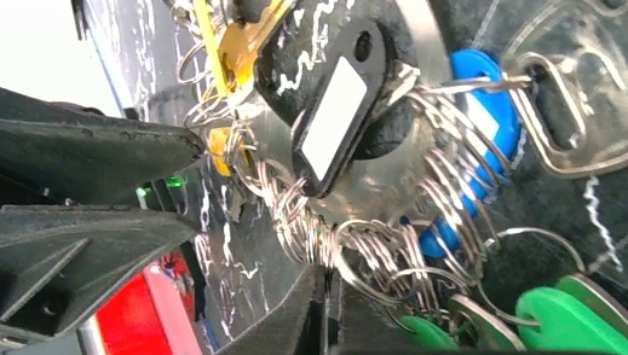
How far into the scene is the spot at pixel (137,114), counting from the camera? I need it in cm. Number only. 45.7
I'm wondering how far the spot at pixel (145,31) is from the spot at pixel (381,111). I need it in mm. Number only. 269
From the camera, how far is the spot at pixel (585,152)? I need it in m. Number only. 0.076
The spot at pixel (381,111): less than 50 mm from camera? no
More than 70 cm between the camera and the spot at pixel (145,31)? no
